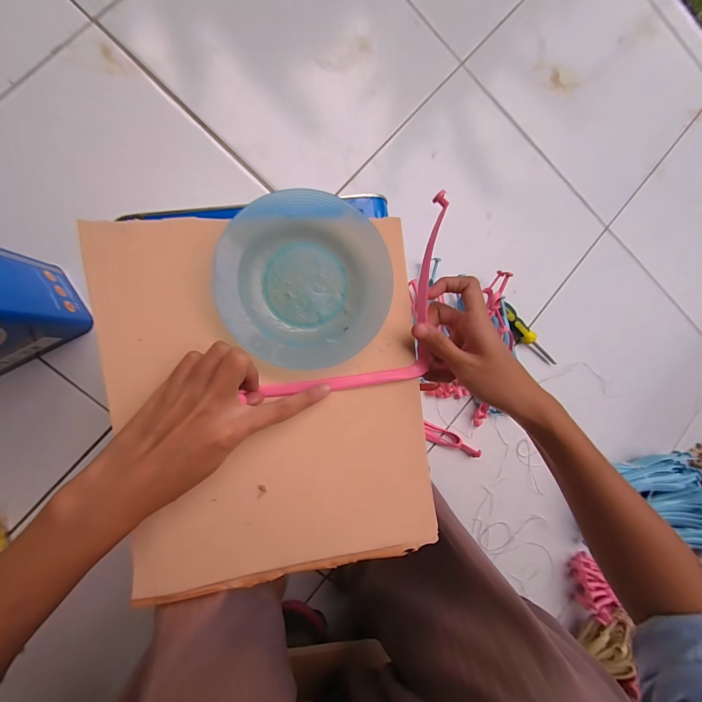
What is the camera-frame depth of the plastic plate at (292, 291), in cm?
24.7
